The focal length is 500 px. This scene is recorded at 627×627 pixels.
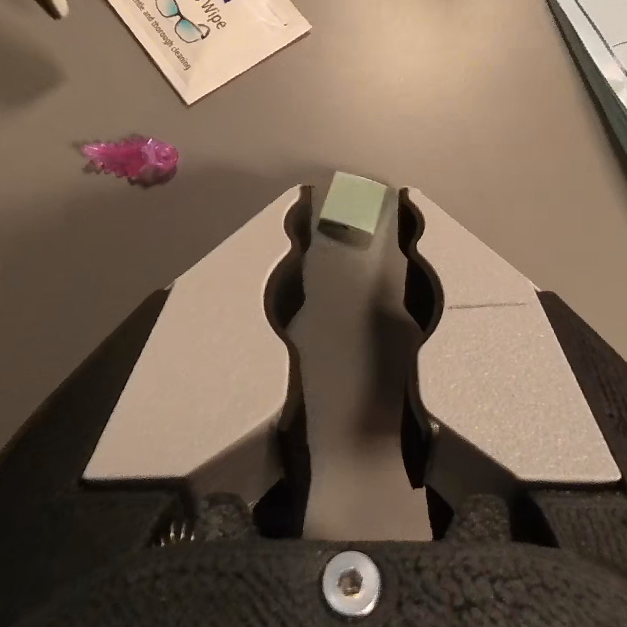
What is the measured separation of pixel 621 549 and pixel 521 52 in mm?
157

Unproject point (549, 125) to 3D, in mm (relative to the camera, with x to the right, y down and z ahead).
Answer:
(79, -63, 152)

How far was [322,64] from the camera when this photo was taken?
158 mm

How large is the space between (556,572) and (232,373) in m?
0.050

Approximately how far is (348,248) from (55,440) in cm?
9.5

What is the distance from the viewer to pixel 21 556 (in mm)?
64

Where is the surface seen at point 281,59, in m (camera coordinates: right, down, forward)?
(-0.011, -0.086, 0.158)

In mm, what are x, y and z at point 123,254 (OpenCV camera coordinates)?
(-56, -19, 152)

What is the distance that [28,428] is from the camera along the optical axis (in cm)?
7.7

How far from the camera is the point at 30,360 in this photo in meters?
0.150

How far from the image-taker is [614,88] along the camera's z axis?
146mm

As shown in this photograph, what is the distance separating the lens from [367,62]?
15.7 cm

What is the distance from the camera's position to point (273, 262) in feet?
0.339

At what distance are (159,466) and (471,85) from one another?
148 mm

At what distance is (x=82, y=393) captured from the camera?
8.1cm

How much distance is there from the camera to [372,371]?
0.478 ft
